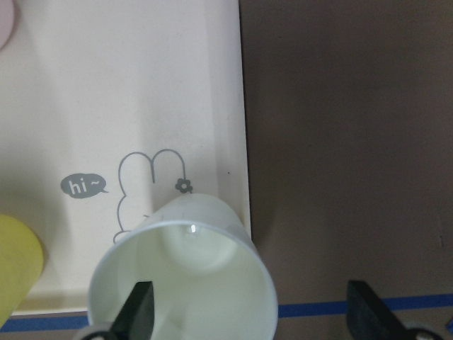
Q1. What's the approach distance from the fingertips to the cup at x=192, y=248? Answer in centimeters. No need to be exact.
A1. approx. 6 cm

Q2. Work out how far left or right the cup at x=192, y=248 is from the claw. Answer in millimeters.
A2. left 36 mm

